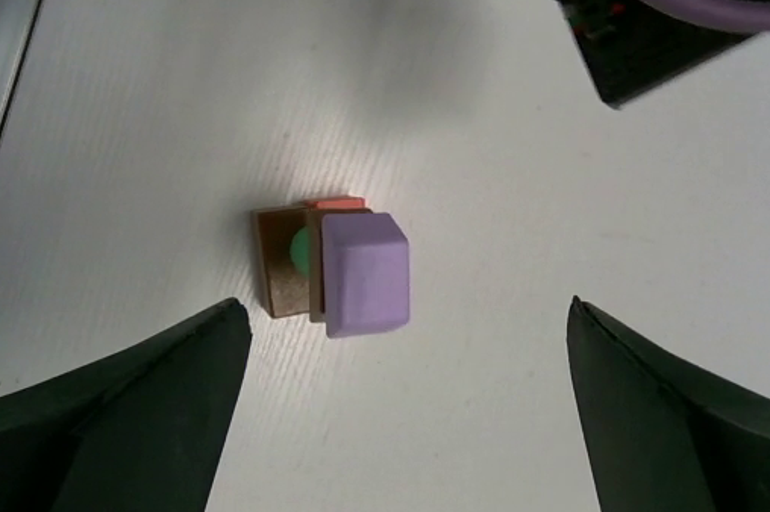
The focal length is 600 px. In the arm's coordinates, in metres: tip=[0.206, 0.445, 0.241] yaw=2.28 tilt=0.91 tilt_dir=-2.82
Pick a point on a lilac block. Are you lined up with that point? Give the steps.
Lilac block: at (363, 244)
Where the gripper would land if it went straight down: (265, 253)
Offset right in the image ≈ 0.018 m
Offset up in the image ≈ 0.011 m
Image right, in the arm's axes = (cos(yaw), sin(yaw)) = (cos(2.28), sin(2.28)) = (-0.651, 0.759)
Image up, in the arm's axes = (-sin(yaw), cos(yaw)) = (-0.759, -0.651)
Move = offset right * image right + offset up * image up = 0.018 * (-0.651, 0.759) + 0.011 * (-0.759, -0.651) = (-0.020, 0.007) m
Goal = tip + move = (0.206, 0.445) + (-0.020, 0.007) = (0.186, 0.452) m
Distance to move = sqrt((-0.020)^2 + 0.007^2) = 0.021 m
Lined up (within 0.02 m)? 0.021 >= 0.02, so no
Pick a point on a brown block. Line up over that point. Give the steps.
Brown block: at (275, 226)
Where the gripper would land if it went straight down: (265, 253)
Offset right in the image ≈ 0.005 m
Offset up in the image ≈ 0.015 m
Image right, in the arm's axes = (cos(yaw), sin(yaw)) = (cos(2.28), sin(2.28)) = (-0.651, 0.759)
Image up, in the arm's axes = (-sin(yaw), cos(yaw)) = (-0.759, -0.651)
Move = offset right * image right + offset up * image up = 0.005 * (-0.651, 0.759) + 0.015 * (-0.759, -0.651) = (-0.015, -0.006) m
Goal = tip + move = (0.206, 0.445) + (-0.015, -0.006) = (0.191, 0.439) m
Distance to move = sqrt((-0.015)^2 + (-0.006)^2) = 0.016 m
Lined up to begin with (within 0.02 m)? 0.016 < 0.02, so yes
